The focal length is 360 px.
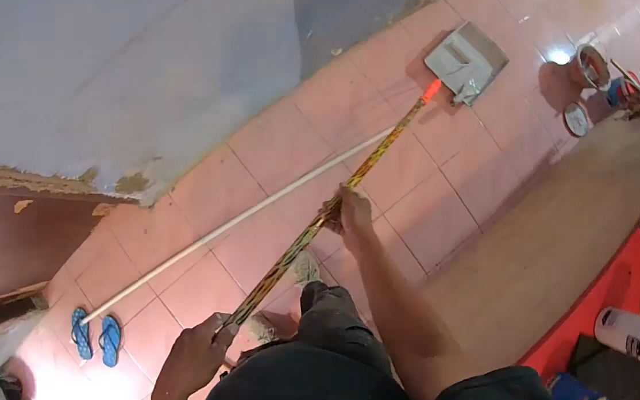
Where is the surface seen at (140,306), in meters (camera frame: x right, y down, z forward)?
(-0.723, 0.409, 1.245)

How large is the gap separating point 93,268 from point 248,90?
946mm

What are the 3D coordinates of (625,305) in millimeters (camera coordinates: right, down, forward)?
(690, 206, 547)

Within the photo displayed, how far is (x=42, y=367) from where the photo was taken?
3.722ft

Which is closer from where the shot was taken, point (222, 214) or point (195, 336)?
point (195, 336)

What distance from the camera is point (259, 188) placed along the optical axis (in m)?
1.291

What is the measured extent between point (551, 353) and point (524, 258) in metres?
0.443

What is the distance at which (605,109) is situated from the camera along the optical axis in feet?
4.686

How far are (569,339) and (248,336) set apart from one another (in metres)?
1.035

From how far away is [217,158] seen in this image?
50.79 inches

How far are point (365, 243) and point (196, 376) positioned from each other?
0.313 metres

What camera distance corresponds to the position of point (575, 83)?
1406 mm

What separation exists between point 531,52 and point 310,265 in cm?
144.5

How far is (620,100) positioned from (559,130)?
45.3 centimetres

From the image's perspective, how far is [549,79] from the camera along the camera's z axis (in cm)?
136.5

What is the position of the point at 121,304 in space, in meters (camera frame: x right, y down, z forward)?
(-0.816, 0.409, 1.241)

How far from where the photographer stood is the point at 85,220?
1144mm

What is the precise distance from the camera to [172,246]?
1278mm

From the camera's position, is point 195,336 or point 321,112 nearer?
point 195,336

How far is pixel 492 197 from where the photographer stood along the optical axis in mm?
1361
